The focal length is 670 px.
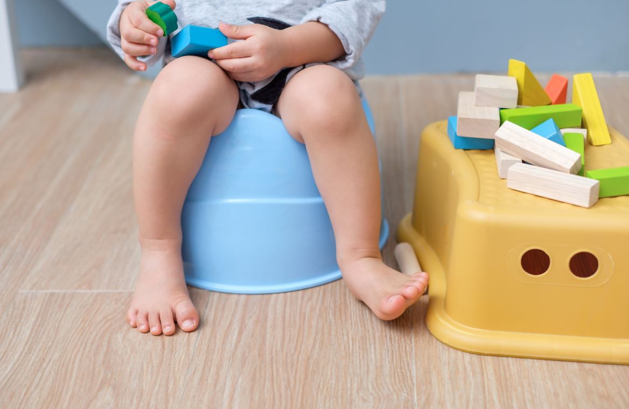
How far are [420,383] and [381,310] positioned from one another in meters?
0.10

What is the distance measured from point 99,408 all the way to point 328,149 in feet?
1.32

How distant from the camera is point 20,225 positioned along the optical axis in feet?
3.64

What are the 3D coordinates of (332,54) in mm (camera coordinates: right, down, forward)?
(24, -205, 916)

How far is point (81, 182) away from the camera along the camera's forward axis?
126 cm

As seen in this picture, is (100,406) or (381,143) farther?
(381,143)

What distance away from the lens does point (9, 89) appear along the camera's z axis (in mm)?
1727

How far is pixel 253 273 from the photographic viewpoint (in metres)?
0.92

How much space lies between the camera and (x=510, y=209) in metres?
0.75

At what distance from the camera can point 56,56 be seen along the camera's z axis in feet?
6.53

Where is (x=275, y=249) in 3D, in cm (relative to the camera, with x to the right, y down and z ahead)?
(-5, 6, 91)

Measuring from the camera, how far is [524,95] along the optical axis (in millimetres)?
940

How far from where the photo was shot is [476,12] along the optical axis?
1.67m

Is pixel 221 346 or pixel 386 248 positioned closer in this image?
pixel 221 346

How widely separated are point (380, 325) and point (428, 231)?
189mm

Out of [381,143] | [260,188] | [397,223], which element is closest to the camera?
[260,188]

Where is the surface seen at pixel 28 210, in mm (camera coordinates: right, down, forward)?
(-494, 10, 1156)

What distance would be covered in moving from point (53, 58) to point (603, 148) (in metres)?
1.62

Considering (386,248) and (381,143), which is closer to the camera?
(386,248)

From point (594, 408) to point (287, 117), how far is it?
50cm

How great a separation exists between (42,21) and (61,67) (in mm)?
220

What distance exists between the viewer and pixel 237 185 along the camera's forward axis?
2.91ft

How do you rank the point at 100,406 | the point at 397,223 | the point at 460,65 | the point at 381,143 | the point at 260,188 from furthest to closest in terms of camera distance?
the point at 460,65, the point at 381,143, the point at 397,223, the point at 260,188, the point at 100,406
